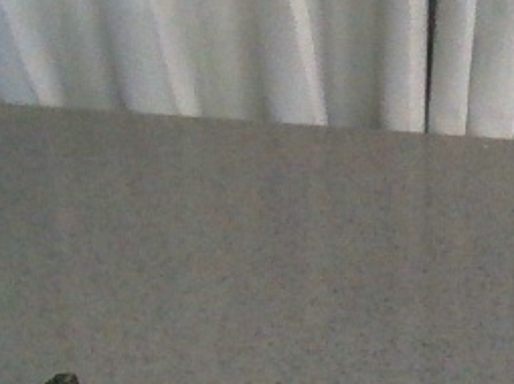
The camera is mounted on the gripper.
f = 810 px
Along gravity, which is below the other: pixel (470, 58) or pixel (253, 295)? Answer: pixel (253, 295)
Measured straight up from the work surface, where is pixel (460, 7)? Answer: 11.1cm
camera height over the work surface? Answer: 30.1cm
